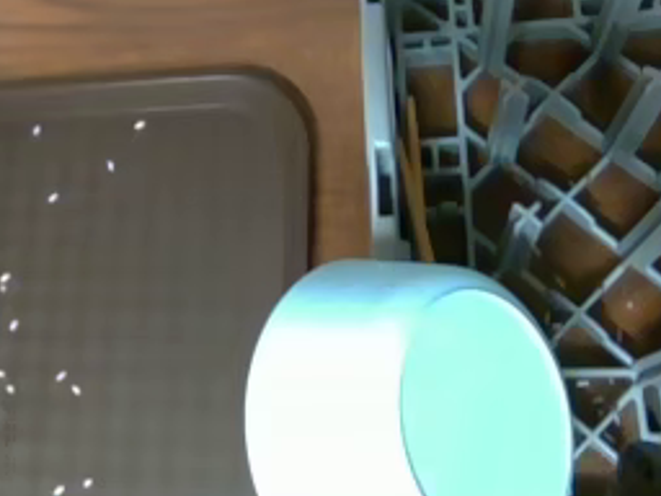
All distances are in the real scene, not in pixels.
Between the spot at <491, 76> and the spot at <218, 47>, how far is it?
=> 151 millimeters
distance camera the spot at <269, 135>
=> 454 millimeters
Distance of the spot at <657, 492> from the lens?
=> 92 millimeters
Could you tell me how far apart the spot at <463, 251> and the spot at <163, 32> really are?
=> 214 millimeters
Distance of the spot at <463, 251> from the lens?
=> 420 millimeters
